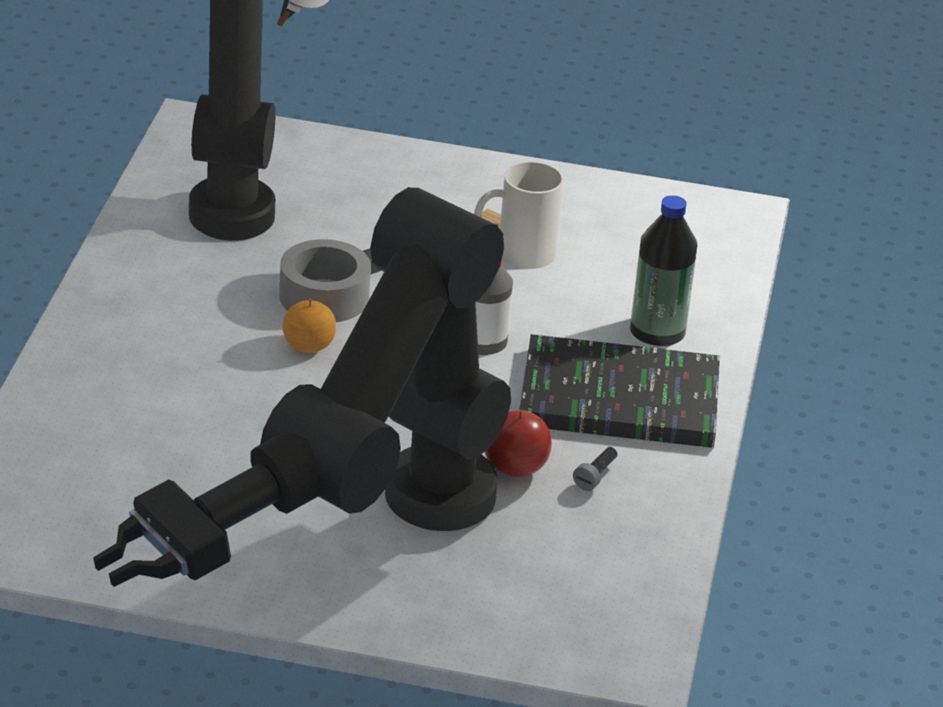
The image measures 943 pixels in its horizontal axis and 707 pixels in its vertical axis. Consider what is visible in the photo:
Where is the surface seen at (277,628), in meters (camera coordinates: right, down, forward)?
(-0.201, 0.286, 2.996)

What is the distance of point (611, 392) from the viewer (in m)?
3.337

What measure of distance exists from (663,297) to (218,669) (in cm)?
91.6

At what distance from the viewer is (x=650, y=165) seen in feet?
16.602

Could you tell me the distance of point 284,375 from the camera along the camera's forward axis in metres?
3.357

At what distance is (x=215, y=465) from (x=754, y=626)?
3.717ft

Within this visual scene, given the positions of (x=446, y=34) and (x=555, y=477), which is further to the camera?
(x=446, y=34)

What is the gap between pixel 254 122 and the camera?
3502 millimetres

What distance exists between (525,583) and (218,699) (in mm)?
918

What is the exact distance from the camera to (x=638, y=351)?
3.406m

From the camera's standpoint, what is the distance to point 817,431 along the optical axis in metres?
4.459

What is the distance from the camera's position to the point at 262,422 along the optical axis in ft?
10.765

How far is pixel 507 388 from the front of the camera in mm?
3100

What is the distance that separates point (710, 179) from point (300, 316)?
1803 millimetres

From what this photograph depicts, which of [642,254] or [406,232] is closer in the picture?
[406,232]

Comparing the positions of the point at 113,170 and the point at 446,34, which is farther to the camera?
the point at 446,34

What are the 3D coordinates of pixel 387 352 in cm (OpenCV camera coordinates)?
(-8.3, -0.1, 284.1)

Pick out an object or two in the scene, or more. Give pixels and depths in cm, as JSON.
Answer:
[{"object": "mug", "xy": [529, 213], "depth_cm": 352.3}, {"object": "bottle", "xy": [664, 276], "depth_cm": 339.7}]
